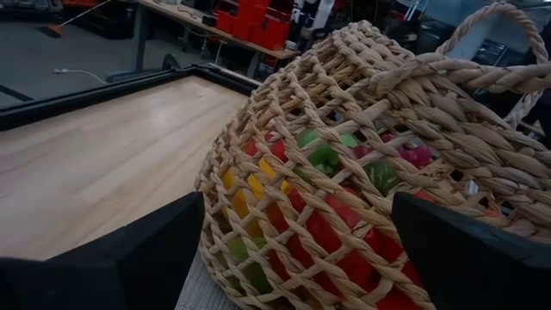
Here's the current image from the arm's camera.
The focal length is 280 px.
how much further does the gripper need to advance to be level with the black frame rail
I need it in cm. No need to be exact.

24 cm

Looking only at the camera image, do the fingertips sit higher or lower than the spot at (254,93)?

lower

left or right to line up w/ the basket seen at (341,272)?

right

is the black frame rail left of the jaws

yes

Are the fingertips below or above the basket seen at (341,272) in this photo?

above

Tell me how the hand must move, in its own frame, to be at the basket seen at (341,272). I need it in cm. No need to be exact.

2 cm right, 5 cm down, 2 cm forward

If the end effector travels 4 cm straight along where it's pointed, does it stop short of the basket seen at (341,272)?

no

